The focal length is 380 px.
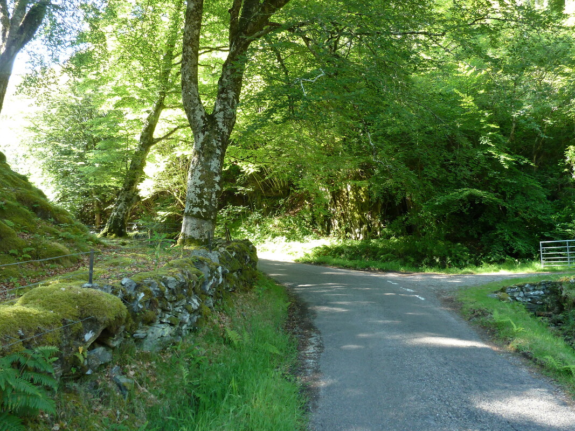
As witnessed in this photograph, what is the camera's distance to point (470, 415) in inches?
172

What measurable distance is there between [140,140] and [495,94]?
1236cm

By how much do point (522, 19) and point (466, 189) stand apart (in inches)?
294

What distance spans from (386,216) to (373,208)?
0.80 metres

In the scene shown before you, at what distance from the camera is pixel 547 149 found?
18636 millimetres

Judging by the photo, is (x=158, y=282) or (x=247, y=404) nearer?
(x=247, y=404)

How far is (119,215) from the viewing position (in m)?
14.2

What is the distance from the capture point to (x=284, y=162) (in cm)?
1381

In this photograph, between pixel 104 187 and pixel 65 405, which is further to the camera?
pixel 104 187

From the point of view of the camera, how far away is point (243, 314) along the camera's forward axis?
25.9 feet

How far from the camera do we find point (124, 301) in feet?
15.1

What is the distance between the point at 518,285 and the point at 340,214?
12088 millimetres

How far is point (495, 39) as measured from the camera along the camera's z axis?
9782 millimetres

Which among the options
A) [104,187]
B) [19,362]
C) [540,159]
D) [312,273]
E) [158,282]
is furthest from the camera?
[104,187]

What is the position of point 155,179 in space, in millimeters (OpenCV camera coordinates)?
(-7234, -1968, 21236)

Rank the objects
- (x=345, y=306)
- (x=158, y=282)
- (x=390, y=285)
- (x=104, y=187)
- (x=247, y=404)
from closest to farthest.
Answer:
(x=247, y=404), (x=158, y=282), (x=345, y=306), (x=390, y=285), (x=104, y=187)

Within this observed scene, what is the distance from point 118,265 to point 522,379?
6.40m

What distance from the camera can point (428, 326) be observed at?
7.56 metres

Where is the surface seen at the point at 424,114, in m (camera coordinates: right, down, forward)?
(3.59, -2.65, 9.97)

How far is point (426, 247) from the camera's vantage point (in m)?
17.7

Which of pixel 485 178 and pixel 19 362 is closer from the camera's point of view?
pixel 19 362

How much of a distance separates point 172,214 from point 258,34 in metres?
18.3

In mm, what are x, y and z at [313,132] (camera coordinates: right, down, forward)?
(861, -2677, 12388)
